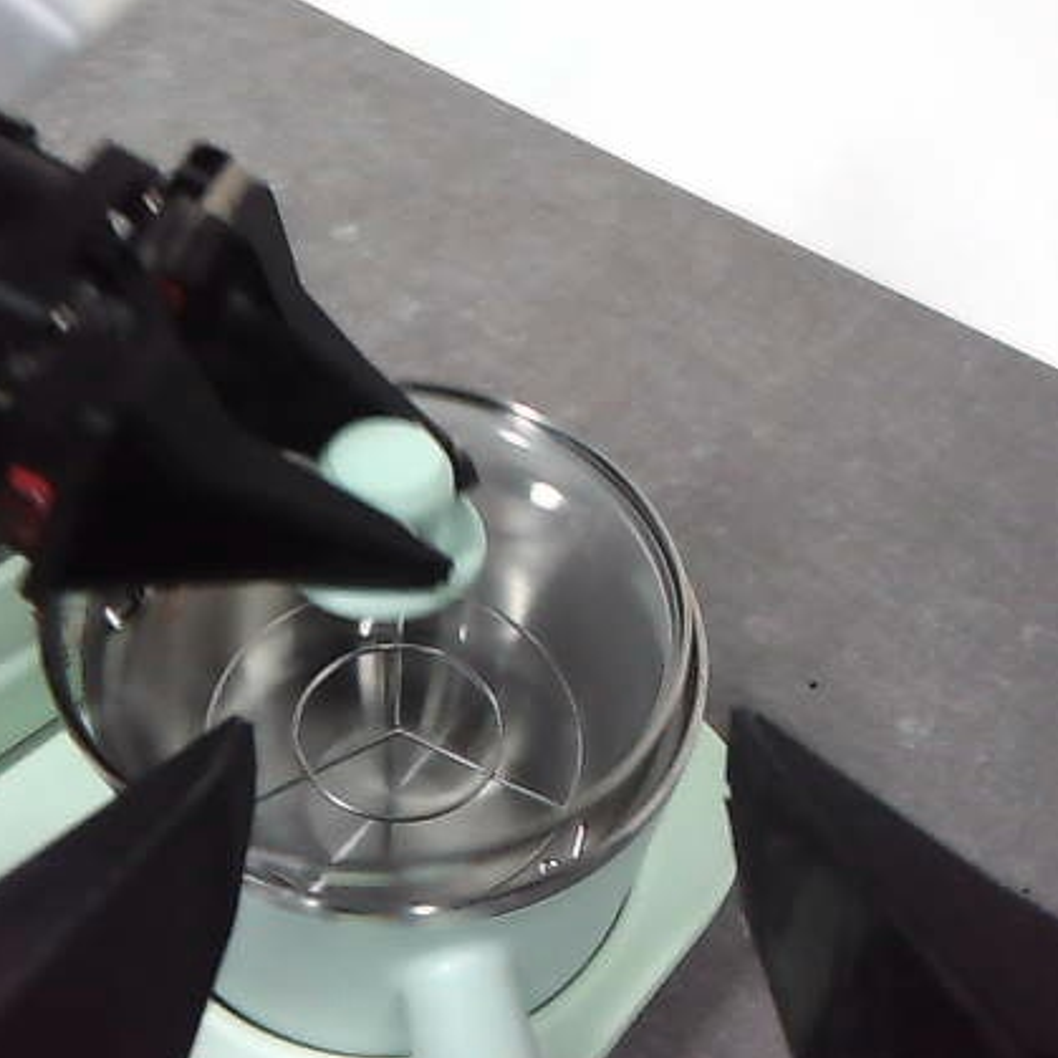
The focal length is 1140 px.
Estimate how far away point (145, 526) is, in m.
0.217
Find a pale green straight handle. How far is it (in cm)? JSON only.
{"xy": [473, 1039], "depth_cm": 24.5}
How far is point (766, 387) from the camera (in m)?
0.607
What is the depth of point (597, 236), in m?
0.699
